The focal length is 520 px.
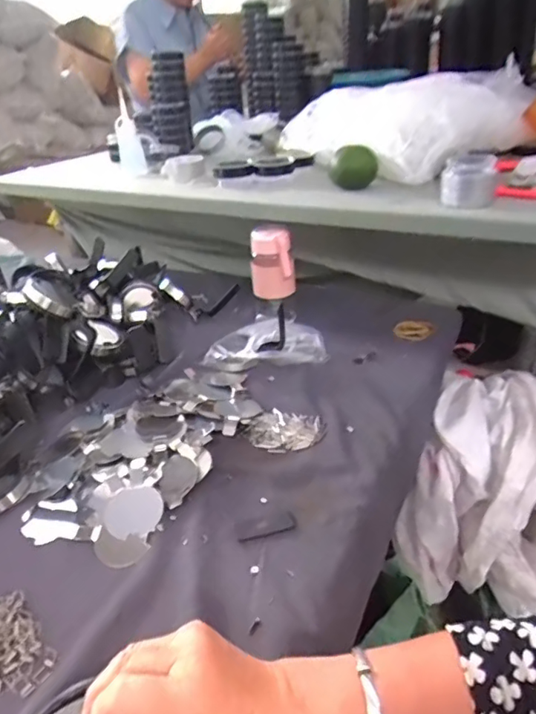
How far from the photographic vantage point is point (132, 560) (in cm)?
47.1

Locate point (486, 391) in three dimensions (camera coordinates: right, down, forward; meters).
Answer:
(0.324, 0.051, 0.777)

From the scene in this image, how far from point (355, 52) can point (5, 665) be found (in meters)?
1.843

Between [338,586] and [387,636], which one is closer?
[338,586]

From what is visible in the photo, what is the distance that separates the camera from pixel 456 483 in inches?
28.50

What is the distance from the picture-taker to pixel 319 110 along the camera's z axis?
0.932 m

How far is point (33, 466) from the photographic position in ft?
1.951

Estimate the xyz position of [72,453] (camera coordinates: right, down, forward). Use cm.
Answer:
(-21.7, 10.8, 58.3)

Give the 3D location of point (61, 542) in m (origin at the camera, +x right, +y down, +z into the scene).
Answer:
(-0.192, 0.174, 0.490)

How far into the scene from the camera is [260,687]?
303 millimetres

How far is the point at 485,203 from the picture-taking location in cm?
69.5

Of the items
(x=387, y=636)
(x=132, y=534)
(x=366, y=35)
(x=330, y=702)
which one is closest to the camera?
(x=330, y=702)

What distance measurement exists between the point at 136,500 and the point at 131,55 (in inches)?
58.19

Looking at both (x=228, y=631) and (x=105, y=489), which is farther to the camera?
(x=105, y=489)

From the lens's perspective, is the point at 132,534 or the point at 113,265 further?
the point at 113,265

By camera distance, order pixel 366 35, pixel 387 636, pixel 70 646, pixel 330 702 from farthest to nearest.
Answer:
pixel 366 35 → pixel 387 636 → pixel 70 646 → pixel 330 702

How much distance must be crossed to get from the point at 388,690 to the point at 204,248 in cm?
92.9

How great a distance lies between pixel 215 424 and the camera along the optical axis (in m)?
0.594

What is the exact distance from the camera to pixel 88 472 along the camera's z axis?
568 millimetres

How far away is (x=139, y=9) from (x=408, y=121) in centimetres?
115.1

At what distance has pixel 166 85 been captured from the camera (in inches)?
43.38

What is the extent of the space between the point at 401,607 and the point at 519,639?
0.356 m

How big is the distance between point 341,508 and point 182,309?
473 millimetres
